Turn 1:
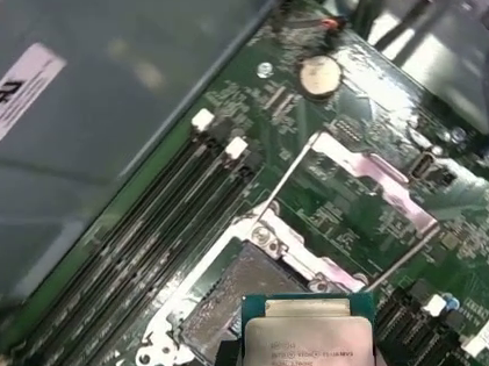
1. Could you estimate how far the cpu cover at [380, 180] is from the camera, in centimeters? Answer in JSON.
{"estimate_cm": 22.2}
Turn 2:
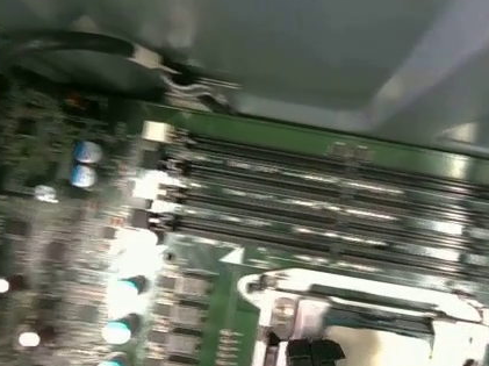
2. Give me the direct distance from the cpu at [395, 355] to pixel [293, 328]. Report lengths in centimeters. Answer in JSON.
{"estimate_cm": 3.8}
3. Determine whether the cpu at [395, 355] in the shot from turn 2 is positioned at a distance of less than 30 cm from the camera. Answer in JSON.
{"estimate": true}
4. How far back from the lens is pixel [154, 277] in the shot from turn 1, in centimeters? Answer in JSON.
{"estimate_cm": 22.4}
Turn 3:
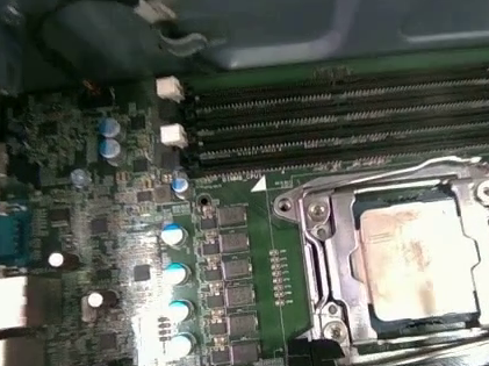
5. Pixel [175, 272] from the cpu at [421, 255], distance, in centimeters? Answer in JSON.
{"estimate_cm": 9.3}
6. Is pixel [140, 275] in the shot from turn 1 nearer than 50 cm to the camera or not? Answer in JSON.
{"estimate": true}
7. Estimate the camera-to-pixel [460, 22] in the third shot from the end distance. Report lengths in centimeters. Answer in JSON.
{"estimate_cm": 23.7}
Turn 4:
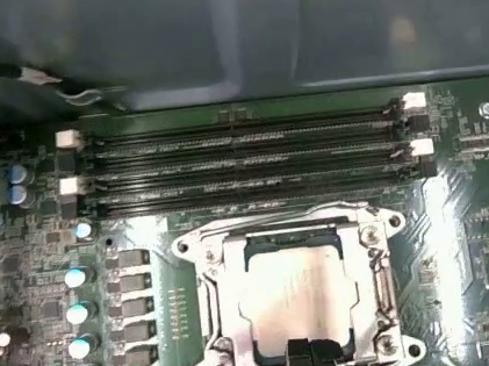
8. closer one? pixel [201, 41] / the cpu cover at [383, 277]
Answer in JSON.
{"estimate": "pixel [201, 41]"}
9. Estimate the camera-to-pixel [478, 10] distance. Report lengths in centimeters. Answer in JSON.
{"estimate_cm": 15.1}
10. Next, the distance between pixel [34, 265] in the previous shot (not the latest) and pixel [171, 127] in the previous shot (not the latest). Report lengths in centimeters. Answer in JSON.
{"estimate_cm": 7.7}
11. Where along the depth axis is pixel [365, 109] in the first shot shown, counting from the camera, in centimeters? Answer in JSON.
{"estimate_cm": 22.6}
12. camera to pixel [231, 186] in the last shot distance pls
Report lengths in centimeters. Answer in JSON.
{"estimate_cm": 20.7}
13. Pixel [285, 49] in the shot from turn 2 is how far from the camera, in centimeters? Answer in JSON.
{"estimate_cm": 11.4}
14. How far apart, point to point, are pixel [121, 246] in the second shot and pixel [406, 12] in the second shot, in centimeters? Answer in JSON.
{"estimate_cm": 13.2}
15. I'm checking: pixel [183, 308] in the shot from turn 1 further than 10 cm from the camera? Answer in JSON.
{"estimate": true}
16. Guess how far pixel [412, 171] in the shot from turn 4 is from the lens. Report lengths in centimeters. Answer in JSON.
{"estimate_cm": 19.4}
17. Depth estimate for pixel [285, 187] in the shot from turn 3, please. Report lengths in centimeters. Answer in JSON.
{"estimate_cm": 18.9}
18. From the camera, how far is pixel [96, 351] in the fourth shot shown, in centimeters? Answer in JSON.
{"estimate_cm": 20.0}
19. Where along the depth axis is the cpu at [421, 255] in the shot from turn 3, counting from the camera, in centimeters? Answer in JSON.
{"estimate_cm": 17.1}
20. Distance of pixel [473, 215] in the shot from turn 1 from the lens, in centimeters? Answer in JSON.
{"estimate_cm": 21.7}
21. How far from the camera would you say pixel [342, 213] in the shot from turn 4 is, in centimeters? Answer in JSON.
{"estimate_cm": 20.0}
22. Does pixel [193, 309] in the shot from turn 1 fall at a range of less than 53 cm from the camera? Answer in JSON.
{"estimate": true}
